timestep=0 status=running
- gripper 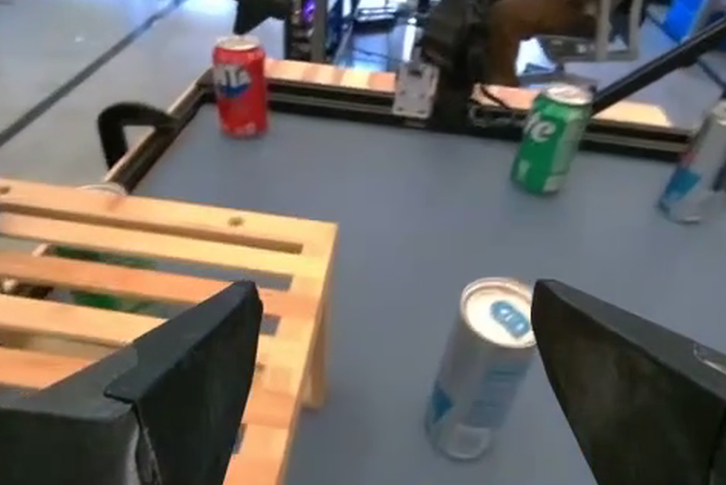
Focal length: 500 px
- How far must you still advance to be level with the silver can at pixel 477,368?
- 146 millimetres
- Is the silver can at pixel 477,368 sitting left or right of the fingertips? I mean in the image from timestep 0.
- Right
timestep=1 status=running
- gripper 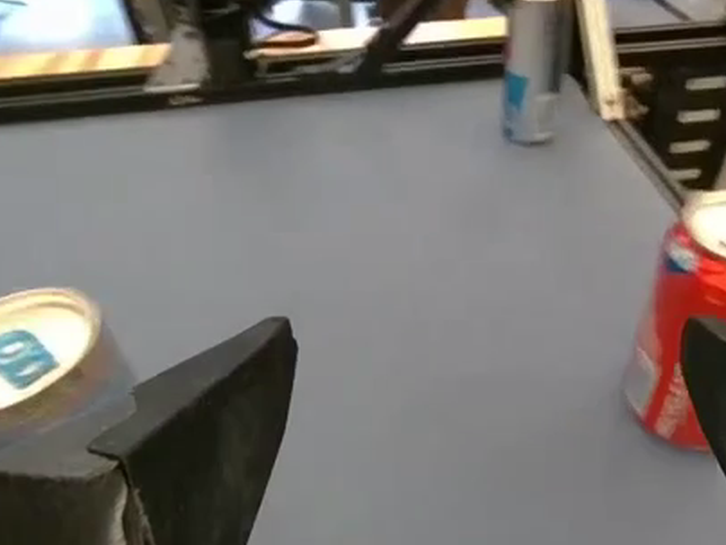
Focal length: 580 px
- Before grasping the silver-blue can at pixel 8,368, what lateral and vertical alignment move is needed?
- 146 millimetres to the left, then 44 millimetres down
